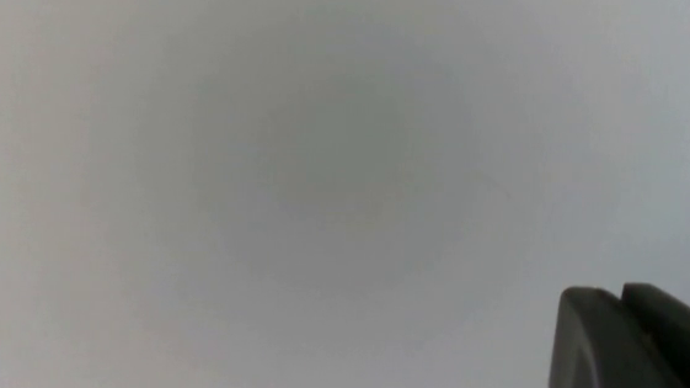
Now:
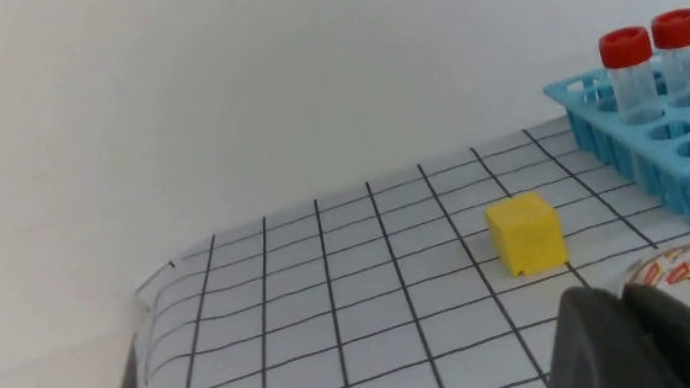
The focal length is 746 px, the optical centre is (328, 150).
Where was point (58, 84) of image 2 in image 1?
out of view
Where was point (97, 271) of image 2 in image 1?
out of view
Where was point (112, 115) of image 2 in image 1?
out of view
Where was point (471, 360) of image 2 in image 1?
out of view
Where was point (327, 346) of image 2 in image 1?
out of view
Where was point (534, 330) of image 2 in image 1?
out of view
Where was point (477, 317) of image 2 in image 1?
out of view
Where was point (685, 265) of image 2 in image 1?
out of view
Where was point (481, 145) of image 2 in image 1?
out of view
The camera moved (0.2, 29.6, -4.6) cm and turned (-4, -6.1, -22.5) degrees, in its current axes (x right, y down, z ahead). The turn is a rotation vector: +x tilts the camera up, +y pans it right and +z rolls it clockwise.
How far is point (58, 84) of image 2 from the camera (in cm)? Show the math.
In image 1: out of view, so can't triangulate
Depth by eye ≈ 63.6 cm
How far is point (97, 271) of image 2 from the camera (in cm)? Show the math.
In image 1: out of view, so can't triangulate
Depth by eye ≈ 70.1 cm
